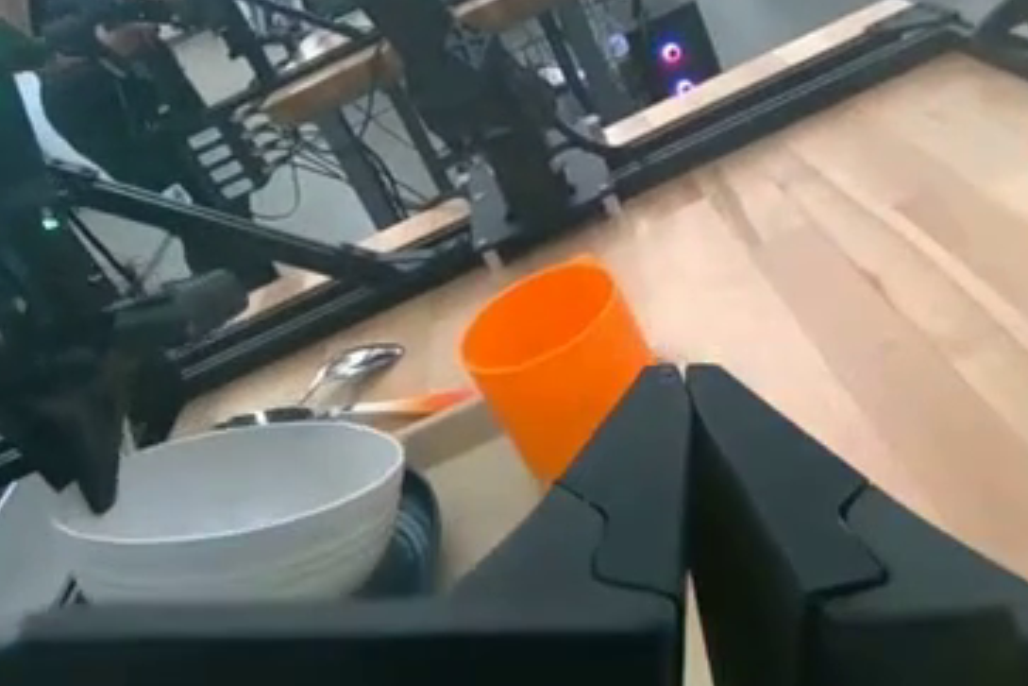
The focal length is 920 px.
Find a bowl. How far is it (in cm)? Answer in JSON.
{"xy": [293, 548], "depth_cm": 37.1}
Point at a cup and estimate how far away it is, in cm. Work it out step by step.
Position in the image: (533, 367)
Opposite edges: (493, 409), (632, 316)
Span in pixels = sqrt((632 - 493)^2 + (409 - 316)^2) = 167 px
Actual span: about 7.9 cm
Distance from the camera = focal length * actual span / span in pixels = 920 * 7.9 / 167 = 43.5 cm
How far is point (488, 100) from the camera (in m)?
0.706
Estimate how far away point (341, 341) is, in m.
0.755
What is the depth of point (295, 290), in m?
0.877
